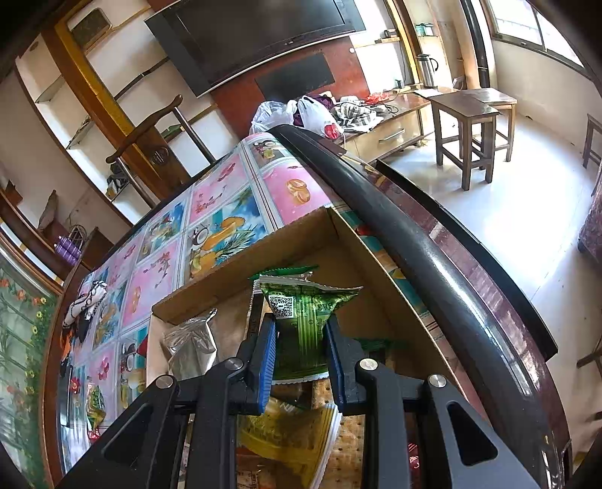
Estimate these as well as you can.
Input: distance from camera to the surface at (471, 123)? Answer in cm. Tell me briefly.
Output: Approximately 71.0 cm.
Input: Depth comparison between the green packet at (305, 331) and the surface at (330, 77): which is farther? Tell me briefly.
Output: That would be the surface at (330, 77).
Input: Measure the box at (361, 243) to the green packet at (305, 331), straight line. Answer in cm. Tell me briefly.
Output: About 7.1 cm, straight-line.
Input: distance camera the surface at (336, 142)
Answer in cm. Tell me briefly.
Output: The surface at (336, 142) sits about 114.4 cm away.
Input: How far away does the box at (361, 243) sit from the point where this was shot? Answer in cm. Tell me briefly.
Output: 14.5 cm.
Input: Ranking the surface at (158, 185) and the surface at (271, 160) by distance from the camera, which comes out farther? Tell me briefly.
Output: The surface at (158, 185) is farther.
